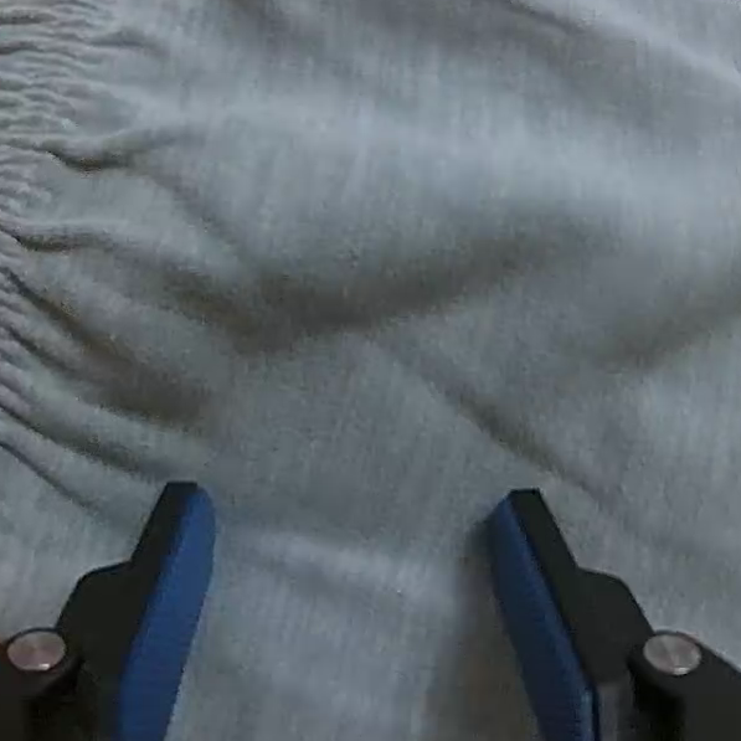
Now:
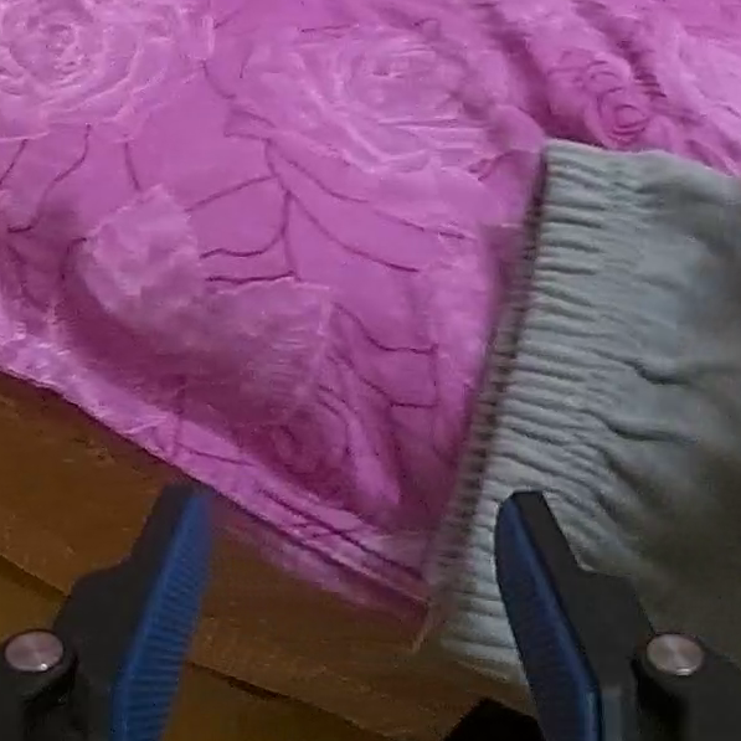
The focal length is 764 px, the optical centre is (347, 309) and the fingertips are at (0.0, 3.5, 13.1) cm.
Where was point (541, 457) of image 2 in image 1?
out of view
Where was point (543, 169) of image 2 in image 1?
out of view
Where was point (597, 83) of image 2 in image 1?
out of view
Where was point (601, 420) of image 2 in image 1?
[5, 230]
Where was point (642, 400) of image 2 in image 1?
[63, 196]
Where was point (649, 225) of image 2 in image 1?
out of view
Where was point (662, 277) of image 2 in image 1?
[127, 35]
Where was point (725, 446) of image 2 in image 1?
[172, 241]
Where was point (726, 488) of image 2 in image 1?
[190, 296]
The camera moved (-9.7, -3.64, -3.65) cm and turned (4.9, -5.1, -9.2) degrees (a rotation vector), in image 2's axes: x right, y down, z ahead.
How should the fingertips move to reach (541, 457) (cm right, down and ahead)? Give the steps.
In image 1: out of view, so can't triangulate
Estimated depth ≈ 15.5 cm
Right of the camera ≈ 4.1 cm
Down from the camera ≈ 3.1 cm
Offset = (right, down, depth) - fingertips = (4.1, 3.1, 15.5) - (0.0, 3.5, 13.1) = (4.1, -0.4, 2.4) cm
Would closing now pinch that exact spot? no
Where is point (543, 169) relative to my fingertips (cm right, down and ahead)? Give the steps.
In image 1: out of view, so can't triangulate
Estimated depth ≈ 18.5 cm
Right of the camera ≈ 4.9 cm
Down from the camera ≈ -3.5 cm
Offset = (right, down, depth) - fingertips = (4.9, -3.5, 18.5) - (0.0, 3.5, 13.1) = (4.9, -7.0, 5.4) cm
Would closing now pinch that exact spot? no
